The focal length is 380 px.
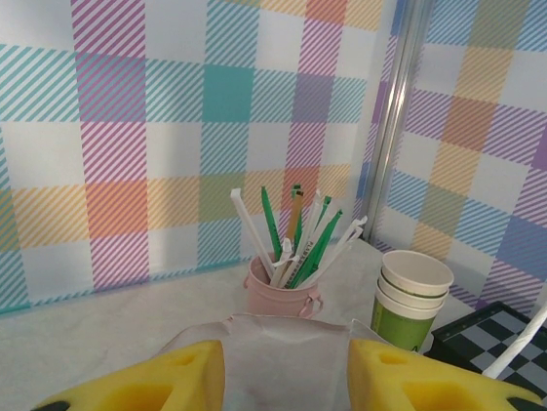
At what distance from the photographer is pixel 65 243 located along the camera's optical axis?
56.4 centimetres

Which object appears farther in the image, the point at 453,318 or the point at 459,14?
the point at 459,14

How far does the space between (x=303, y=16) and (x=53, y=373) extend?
2.069 ft

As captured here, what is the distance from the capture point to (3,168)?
490mm

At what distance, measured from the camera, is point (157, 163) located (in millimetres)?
600

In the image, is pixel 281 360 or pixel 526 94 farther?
pixel 526 94

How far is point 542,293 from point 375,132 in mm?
443

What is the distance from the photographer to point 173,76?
565 mm

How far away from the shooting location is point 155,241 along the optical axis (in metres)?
0.64

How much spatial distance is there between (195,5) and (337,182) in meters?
0.45

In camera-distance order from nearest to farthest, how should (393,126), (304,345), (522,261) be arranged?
(304,345)
(522,261)
(393,126)

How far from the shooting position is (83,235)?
57.5 cm

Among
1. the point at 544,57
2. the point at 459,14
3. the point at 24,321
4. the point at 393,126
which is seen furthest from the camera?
the point at 393,126

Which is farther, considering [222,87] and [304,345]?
[222,87]

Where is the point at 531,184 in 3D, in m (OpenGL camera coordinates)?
(0.437, 0.035, -0.633)

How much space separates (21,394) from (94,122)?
34.0cm

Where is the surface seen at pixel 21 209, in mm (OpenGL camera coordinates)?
(-338, -5, -517)

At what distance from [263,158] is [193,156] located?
0.450 feet

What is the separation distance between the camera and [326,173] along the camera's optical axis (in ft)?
2.66

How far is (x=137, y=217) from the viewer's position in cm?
61.2

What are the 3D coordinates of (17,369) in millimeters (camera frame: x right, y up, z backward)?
(-296, -189, -439)

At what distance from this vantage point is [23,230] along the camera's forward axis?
0.53 m

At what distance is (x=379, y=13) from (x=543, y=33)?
279 millimetres
